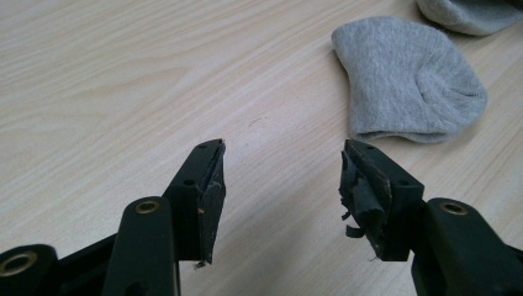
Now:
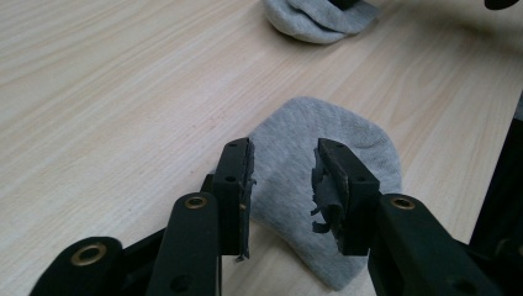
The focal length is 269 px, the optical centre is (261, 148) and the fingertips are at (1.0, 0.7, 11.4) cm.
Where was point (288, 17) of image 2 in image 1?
[452, 6]
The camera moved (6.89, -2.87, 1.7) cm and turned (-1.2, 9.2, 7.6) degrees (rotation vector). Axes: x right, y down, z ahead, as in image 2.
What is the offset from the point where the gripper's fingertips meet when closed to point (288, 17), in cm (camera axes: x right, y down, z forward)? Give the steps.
Same point in image 1: (452, 6)
Lens distortion: small
Corrected for the turn = (452, 6) rotated by (1.2, -9.2, -7.6) degrees = (377, -8)
Shift in x = 377 - 288 = 89 px
Pixels from centre = 377 - 261 = 116 px
Depth = (focal length * move right - pixels from centre * move ahead) / shift = (269 * 6.89 - 116 * 1.7) / 89 = (1853.41 - 197.2) / 89 = 1656.21 / 89 = 18.6 cm
Right of the camera = (x - centre x) * depth / focal length = (288 - 261) * 18.6 / 269 = 1.9 cm
Down from the camera = (y - centre y) * depth / focal length = (17 - 148) * 18.6 / 269 = -9.1 cm
Offset = (right, down, depth) - fingertips = (1.9, -9.1, 18.6) - (1.0, 0.7, 11.4) = (0.9, -9.8, 7.2) cm
Between the fingers? no
